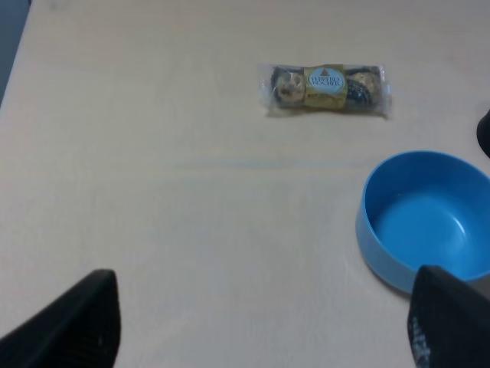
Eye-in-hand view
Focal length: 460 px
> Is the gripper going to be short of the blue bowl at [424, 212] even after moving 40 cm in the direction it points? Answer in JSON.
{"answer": false}
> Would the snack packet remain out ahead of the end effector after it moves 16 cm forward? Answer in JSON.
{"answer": true}
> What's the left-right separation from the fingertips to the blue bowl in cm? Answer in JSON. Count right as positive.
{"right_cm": 14.7}
